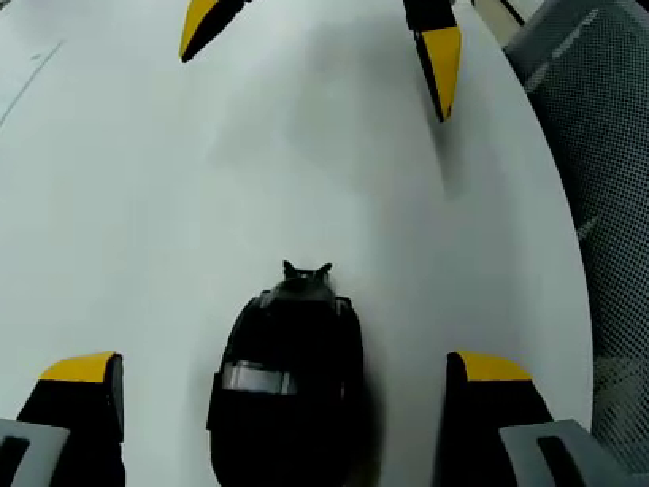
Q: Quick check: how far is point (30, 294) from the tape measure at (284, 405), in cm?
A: About 22.3 cm apart.
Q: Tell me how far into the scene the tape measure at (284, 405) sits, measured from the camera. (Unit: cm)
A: Close to 7.1 cm.
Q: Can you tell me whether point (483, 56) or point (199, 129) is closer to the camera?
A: Closer: point (199, 129)
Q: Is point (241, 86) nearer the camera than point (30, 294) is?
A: No
